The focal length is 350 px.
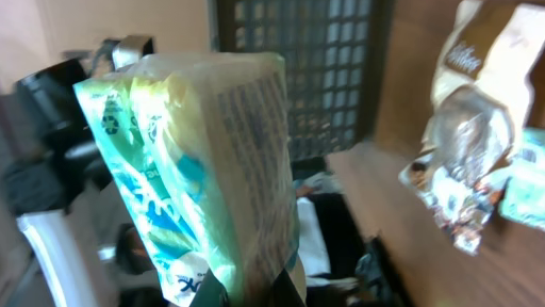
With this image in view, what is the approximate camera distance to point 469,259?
1.274 ft

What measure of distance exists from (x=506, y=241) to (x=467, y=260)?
69 mm

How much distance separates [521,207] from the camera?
0.284 metres

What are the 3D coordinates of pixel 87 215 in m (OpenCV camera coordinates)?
(-0.224, 0.075, 0.406)

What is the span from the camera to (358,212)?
759mm

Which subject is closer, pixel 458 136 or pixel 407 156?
pixel 458 136

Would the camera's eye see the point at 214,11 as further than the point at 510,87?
Yes

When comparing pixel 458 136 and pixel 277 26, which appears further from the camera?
pixel 277 26

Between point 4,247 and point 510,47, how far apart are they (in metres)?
4.041

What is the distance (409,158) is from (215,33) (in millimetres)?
333

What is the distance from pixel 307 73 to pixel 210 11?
176 mm

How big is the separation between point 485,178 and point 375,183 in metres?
0.334

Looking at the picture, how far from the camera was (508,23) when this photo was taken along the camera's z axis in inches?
11.12

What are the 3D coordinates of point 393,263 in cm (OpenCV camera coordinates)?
(20.4, 18.7, 59.0)

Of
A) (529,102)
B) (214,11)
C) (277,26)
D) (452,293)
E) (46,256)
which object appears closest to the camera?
(529,102)

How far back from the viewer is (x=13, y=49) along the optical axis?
1127 millimetres

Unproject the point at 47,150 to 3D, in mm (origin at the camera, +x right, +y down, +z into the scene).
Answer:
(-237, -3, 352)

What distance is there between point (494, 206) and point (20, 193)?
0.489 meters

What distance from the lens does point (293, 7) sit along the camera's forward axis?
0.494m

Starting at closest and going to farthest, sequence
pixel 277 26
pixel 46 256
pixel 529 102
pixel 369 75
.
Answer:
pixel 529 102
pixel 46 256
pixel 277 26
pixel 369 75

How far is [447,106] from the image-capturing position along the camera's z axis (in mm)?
360

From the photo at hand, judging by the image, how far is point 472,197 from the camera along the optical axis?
330mm

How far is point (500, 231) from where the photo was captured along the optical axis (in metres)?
0.341
